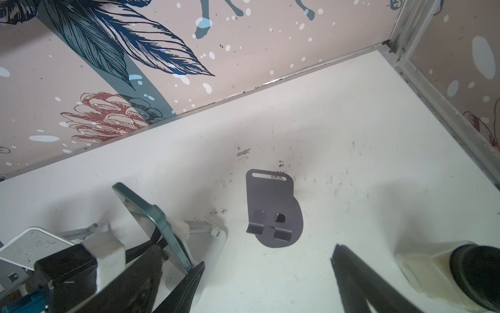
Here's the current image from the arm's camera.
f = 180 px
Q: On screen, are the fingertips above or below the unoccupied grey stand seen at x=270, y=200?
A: below
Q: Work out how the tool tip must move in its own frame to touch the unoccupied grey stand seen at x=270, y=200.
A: 26 millimeters to the right / 58 millimeters down / 111 millimeters forward
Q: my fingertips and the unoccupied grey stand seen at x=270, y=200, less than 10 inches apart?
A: yes
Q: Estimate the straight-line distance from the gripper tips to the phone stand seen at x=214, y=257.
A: 221 millimeters
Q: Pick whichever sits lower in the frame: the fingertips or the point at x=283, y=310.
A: the point at x=283, y=310
